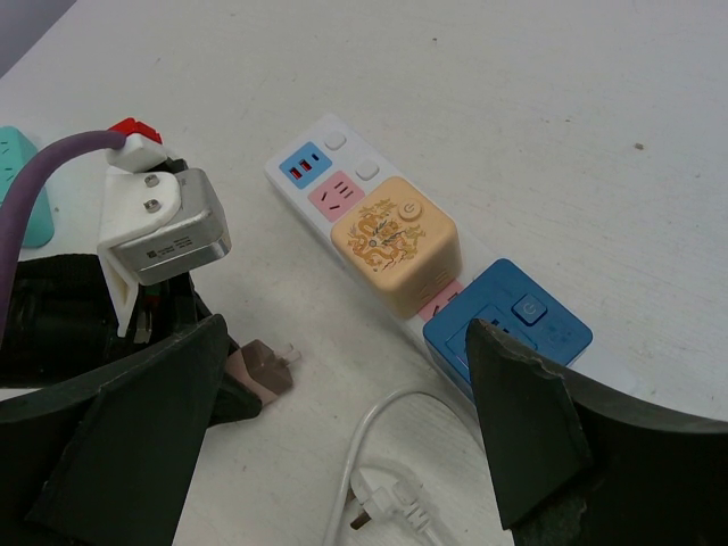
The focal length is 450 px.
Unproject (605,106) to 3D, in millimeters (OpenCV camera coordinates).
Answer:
(191, -137, 350)

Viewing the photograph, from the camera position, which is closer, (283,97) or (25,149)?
(283,97)

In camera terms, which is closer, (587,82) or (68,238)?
(587,82)

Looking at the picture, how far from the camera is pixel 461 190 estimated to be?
1.148 feet

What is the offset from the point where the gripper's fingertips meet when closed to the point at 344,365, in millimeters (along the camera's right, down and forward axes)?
(-8, 45, 168)

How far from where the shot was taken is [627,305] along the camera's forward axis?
289 mm

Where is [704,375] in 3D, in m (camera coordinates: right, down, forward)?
(0.204, 0.058, 0.263)

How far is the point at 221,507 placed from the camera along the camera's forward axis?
298 mm

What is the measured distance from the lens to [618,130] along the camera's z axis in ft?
1.11

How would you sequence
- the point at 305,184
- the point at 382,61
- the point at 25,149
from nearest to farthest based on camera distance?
the point at 305,184
the point at 382,61
the point at 25,149

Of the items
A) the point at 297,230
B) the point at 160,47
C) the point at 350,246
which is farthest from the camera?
the point at 160,47

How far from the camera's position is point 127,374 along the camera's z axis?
0.308 ft

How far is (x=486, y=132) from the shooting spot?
366 millimetres

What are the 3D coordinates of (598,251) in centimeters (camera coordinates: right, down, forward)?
(16.2, -1.9, 30.7)

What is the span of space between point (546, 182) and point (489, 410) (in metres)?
0.26

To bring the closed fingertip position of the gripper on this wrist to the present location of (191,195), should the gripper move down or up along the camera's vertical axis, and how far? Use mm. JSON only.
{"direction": "up", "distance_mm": 52}

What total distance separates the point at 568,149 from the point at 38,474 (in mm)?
369

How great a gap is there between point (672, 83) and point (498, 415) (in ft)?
1.18

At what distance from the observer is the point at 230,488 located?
0.30 meters

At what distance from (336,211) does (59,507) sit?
0.913 ft

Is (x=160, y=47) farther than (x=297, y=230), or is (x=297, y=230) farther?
(x=160, y=47)

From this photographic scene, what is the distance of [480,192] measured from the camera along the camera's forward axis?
345 mm

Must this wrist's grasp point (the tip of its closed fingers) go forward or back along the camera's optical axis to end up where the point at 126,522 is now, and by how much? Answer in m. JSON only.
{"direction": "back", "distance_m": 0.060}

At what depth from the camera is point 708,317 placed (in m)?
0.28

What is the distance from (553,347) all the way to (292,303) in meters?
0.20

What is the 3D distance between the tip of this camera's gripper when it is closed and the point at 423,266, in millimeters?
102

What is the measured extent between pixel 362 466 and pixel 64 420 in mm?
243
